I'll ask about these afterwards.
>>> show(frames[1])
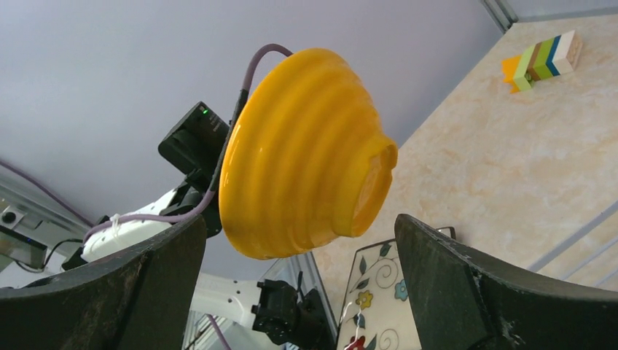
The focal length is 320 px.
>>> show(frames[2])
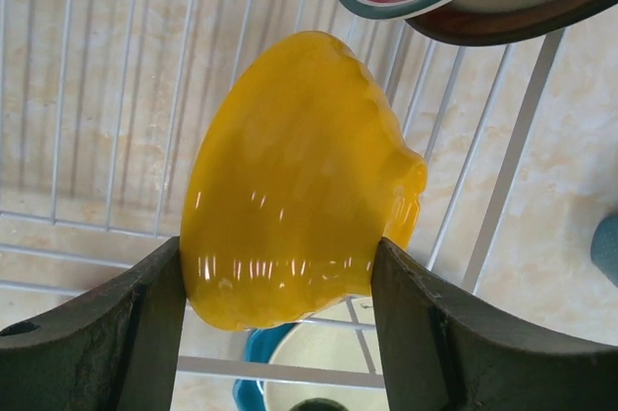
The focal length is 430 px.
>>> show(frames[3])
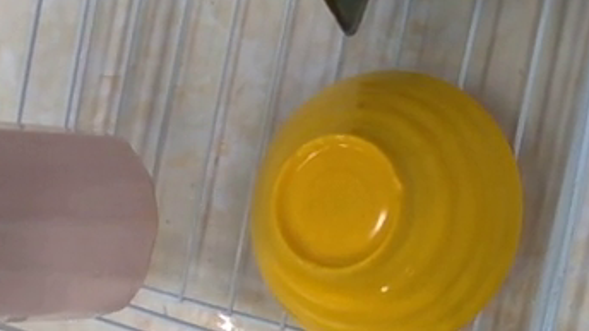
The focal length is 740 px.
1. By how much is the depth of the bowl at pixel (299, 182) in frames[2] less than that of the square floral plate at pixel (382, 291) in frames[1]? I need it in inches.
15.7 inches
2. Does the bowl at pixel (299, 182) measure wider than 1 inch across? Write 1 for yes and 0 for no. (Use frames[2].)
1
